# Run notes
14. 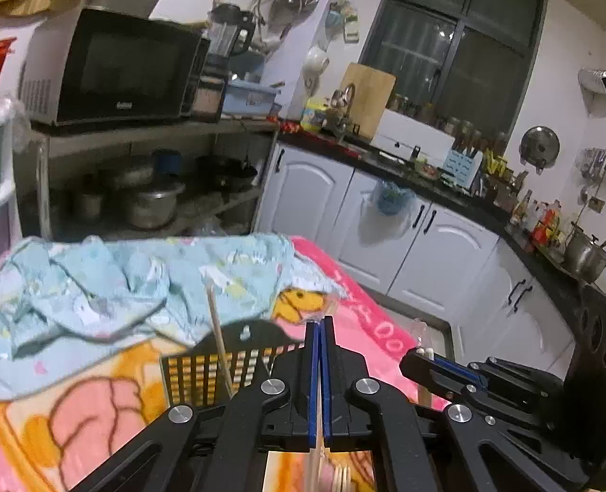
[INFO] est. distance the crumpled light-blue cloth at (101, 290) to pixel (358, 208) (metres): 1.259
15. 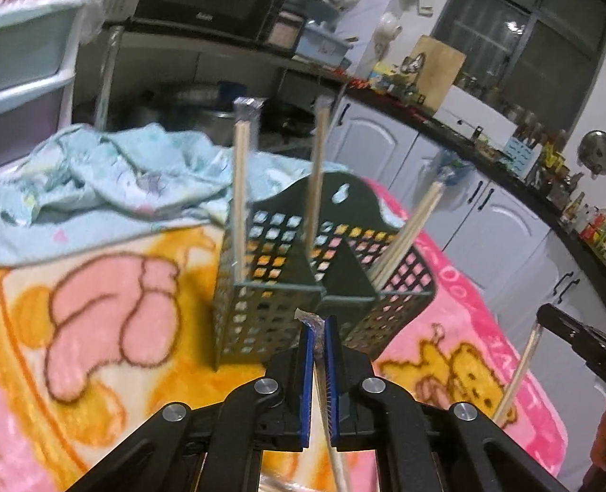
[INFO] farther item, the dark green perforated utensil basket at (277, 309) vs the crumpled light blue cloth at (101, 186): crumpled light blue cloth
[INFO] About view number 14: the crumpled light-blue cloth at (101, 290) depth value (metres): 0.370
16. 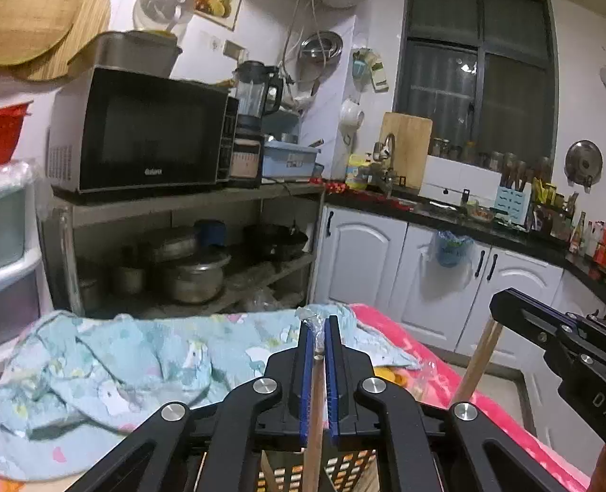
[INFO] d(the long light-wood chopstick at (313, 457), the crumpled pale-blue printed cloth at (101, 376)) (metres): 0.360
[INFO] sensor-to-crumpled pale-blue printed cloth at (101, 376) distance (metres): 0.310
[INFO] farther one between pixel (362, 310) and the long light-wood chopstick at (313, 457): pixel (362, 310)
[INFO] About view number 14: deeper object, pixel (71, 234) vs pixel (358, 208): pixel (358, 208)
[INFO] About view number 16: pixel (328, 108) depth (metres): 1.616
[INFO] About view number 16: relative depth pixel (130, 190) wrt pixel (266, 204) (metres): -1.016
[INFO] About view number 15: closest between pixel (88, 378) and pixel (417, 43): pixel (88, 378)
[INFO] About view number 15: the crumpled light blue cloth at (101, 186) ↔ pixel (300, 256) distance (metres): 0.273
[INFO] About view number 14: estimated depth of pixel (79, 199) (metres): 0.729
